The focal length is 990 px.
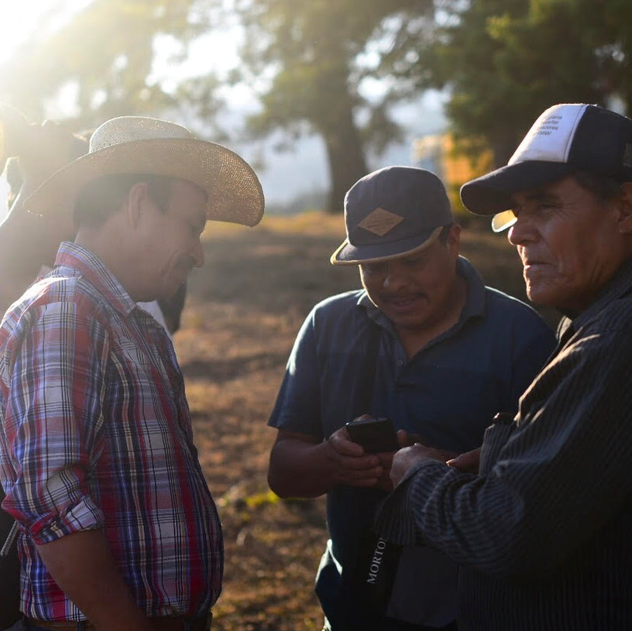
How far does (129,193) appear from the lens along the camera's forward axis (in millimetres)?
2444

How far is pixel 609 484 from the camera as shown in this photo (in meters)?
1.86

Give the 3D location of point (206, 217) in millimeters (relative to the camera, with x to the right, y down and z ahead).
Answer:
(-301, -270, 2730)

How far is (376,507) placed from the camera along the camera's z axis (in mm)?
3045

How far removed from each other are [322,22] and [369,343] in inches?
404

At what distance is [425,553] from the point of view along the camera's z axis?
291 centimetres

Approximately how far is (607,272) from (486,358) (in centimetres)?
86

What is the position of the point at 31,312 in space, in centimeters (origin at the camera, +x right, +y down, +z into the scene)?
(-63, -1, 223)

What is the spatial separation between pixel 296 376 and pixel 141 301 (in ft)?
2.76

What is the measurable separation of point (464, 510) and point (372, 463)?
0.76 m

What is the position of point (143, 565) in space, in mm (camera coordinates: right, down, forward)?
(-395, 574, 2305)

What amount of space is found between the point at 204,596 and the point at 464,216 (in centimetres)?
1380

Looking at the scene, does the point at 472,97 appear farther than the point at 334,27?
No

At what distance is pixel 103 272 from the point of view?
2.39 metres

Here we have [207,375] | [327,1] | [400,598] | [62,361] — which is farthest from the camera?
[327,1]

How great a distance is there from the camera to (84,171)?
2.45 m

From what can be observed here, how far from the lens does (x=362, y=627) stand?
2995 mm

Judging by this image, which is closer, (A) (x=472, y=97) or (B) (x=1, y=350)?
(B) (x=1, y=350)

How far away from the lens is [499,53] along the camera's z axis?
9584 millimetres

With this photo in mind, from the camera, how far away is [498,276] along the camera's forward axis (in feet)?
37.3

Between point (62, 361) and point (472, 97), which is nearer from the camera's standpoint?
point (62, 361)

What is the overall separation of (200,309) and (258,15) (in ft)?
19.7

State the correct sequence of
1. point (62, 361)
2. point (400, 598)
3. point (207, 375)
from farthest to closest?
1. point (207, 375)
2. point (400, 598)
3. point (62, 361)
